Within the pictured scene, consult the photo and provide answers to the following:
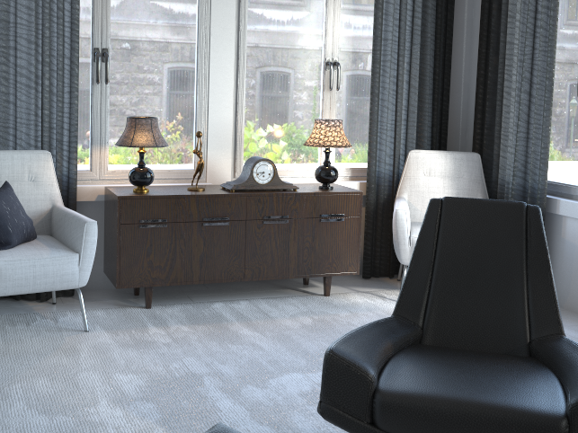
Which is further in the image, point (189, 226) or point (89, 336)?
point (189, 226)

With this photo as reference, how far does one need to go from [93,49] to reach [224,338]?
1.76 m

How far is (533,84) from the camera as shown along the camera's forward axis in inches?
180

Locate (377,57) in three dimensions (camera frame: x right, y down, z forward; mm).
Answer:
(540, -966, 4832)

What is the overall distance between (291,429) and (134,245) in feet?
5.24

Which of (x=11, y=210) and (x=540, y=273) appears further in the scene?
(x=11, y=210)

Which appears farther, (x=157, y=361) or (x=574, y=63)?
(x=574, y=63)

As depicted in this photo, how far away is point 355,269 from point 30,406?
220 centimetres

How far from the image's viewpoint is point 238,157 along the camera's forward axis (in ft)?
15.5

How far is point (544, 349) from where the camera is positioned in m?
2.58

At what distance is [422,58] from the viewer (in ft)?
16.3

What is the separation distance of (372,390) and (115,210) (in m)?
2.16

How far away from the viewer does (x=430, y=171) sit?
4.93m

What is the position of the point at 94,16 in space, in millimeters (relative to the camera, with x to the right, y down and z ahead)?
(-1069, -1100, 4268)

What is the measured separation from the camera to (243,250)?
432cm

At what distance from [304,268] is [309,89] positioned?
1139 mm

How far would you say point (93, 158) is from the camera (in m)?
4.40

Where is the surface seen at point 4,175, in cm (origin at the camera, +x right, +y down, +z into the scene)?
(-144, -20, 394)

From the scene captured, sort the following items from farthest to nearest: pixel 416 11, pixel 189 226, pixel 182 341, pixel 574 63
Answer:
pixel 416 11
pixel 574 63
pixel 189 226
pixel 182 341

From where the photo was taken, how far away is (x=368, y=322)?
13.6 feet

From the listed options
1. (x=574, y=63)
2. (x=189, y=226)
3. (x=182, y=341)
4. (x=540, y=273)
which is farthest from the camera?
(x=574, y=63)

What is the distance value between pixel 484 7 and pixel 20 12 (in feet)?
9.05

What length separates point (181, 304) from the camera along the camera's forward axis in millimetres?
4314
